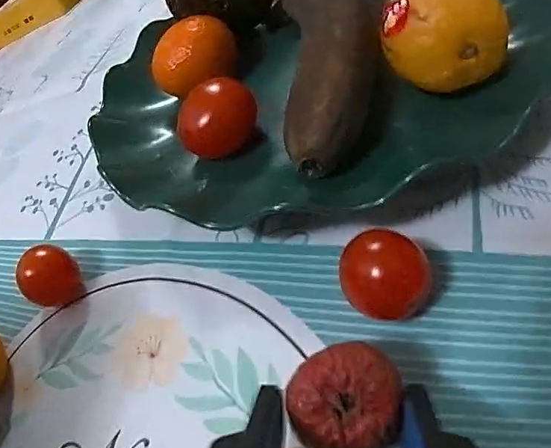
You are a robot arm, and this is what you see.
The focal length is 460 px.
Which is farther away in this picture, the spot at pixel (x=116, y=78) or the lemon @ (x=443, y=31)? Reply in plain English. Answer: The spot at pixel (x=116, y=78) is further away.
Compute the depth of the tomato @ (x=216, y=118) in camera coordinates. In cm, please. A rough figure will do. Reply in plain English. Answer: The depth is 18 cm.
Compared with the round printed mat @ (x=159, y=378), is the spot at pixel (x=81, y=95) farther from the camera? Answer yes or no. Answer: yes
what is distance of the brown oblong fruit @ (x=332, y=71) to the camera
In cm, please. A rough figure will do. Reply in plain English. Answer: Maybe 16 cm.
